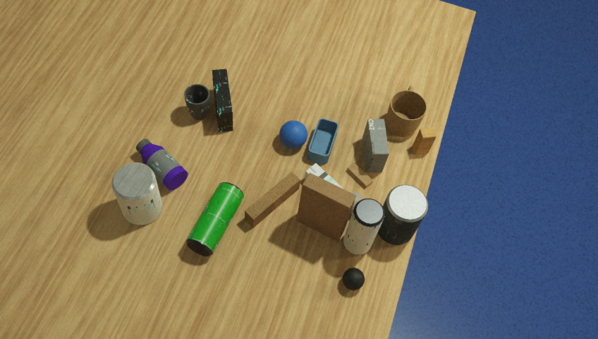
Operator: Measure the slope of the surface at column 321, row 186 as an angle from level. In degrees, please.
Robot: 0
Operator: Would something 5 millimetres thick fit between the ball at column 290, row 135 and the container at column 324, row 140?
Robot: yes
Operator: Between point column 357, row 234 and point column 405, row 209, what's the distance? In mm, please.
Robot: 94
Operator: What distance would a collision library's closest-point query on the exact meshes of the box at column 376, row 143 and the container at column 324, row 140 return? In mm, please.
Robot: 53
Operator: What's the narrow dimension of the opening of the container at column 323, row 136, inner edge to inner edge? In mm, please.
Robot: 38
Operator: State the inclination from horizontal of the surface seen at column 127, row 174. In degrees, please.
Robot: 0
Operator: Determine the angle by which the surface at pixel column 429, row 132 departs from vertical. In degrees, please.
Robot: 90
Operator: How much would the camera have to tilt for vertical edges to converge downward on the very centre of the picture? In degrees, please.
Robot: 30
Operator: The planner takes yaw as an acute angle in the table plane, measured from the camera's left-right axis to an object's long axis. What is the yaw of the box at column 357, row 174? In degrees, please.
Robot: 48
